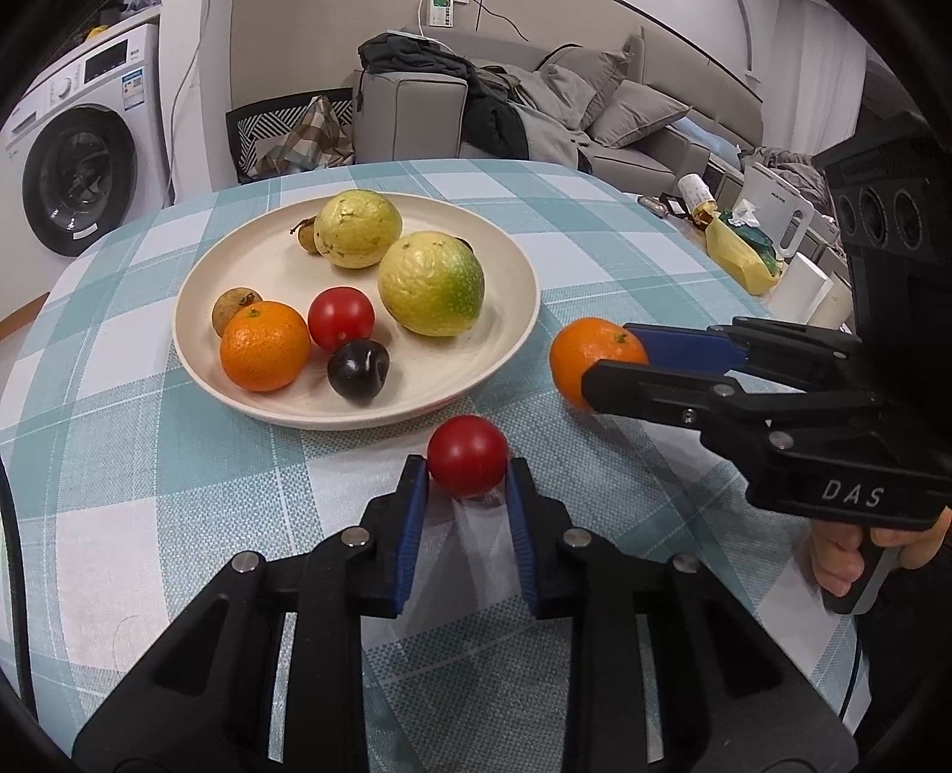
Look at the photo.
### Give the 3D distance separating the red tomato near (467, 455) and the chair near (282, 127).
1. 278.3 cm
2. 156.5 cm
2.

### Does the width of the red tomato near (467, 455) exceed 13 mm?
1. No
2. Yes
2.

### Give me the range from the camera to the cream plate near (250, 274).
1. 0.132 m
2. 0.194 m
2.

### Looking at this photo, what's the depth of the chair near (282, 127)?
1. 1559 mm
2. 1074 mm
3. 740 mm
2.

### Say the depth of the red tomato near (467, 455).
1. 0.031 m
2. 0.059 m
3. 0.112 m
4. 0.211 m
3.

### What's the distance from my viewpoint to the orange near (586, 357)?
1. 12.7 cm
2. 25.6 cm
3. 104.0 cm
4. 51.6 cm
1.

